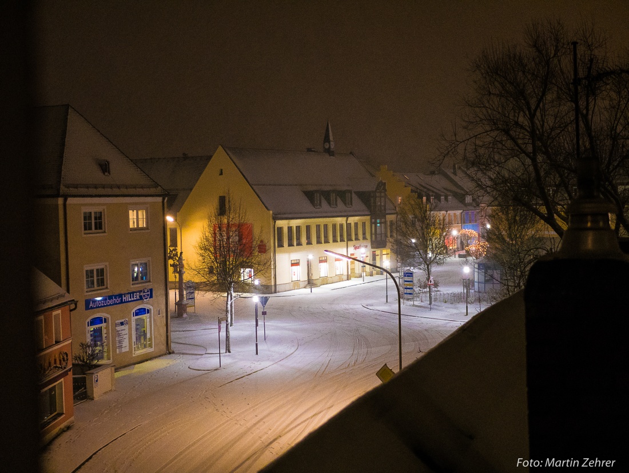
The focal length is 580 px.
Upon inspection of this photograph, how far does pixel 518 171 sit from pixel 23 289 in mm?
12979

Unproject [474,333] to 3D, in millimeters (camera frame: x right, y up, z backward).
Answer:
(813, -491, -2957)

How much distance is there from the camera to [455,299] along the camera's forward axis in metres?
41.2

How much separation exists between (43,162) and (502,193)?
38.6 feet

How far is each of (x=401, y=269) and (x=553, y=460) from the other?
55640mm

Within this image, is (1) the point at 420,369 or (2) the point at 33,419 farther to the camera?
(1) the point at 420,369

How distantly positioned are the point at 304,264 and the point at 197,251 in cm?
922

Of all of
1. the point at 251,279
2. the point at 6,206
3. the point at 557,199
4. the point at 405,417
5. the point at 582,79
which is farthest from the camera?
the point at 251,279

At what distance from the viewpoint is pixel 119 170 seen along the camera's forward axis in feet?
84.3

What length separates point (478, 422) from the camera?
2.44 meters

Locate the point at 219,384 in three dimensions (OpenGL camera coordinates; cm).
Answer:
(-358, -555, -2188)

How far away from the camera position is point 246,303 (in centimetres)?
4247

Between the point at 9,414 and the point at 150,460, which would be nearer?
the point at 9,414

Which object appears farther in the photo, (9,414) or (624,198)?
(624,198)

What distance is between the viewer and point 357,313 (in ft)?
120

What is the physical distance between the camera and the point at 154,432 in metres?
16.5

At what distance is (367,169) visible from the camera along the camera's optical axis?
7012 centimetres

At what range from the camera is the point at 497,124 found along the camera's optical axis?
39.8 ft

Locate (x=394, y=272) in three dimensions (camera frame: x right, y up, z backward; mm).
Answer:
(8117, -3640, -58750)

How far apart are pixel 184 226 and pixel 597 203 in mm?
51556

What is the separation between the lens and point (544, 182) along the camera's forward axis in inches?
481

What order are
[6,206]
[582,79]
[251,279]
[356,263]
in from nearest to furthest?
[6,206]
[582,79]
[251,279]
[356,263]

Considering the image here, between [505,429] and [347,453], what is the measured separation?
76cm
